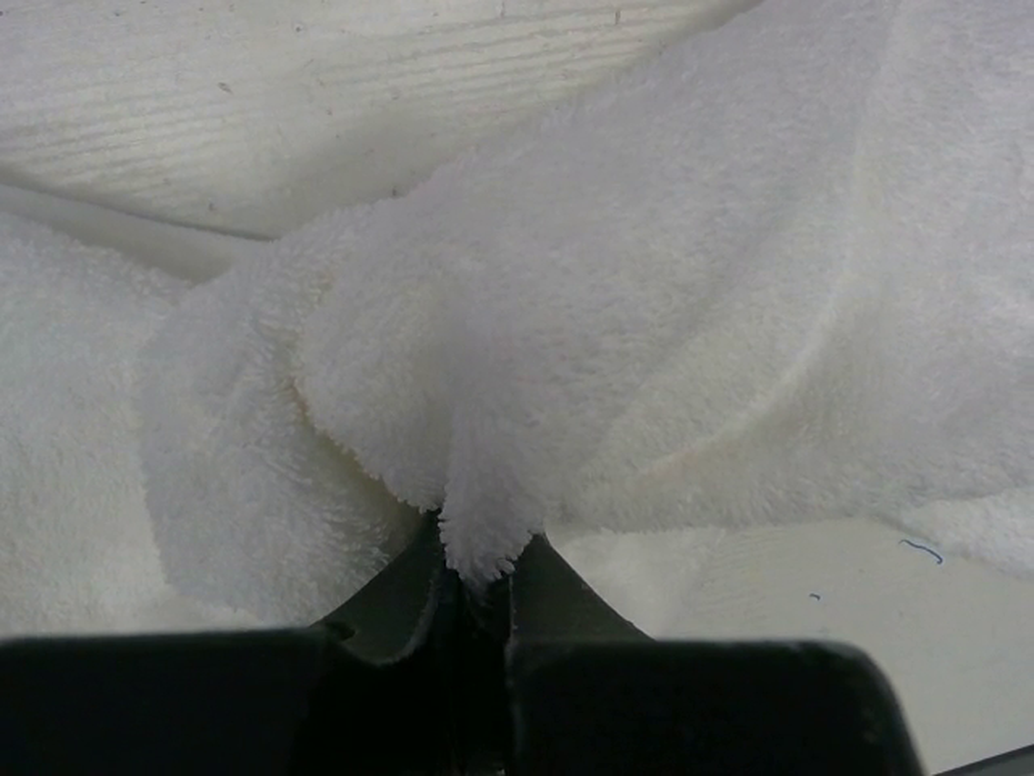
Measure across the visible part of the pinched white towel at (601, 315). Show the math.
Actual size: about 11.3 cm
Opposite edges: (566, 110), (637, 527)
Apparent size = sqrt((637 - 566)^2 + (527 - 110)^2) = 423 px
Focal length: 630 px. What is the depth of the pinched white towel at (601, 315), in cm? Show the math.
Depth = focal length * actual size / apparent size = 630 * 11.3 / 423 = 16.8 cm
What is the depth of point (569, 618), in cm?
7.6
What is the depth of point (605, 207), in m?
0.158
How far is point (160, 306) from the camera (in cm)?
15.1
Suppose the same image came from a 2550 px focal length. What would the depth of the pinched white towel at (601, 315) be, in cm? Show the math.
Depth = focal length * actual size / apparent size = 2550 * 11.3 / 423 = 68.1 cm
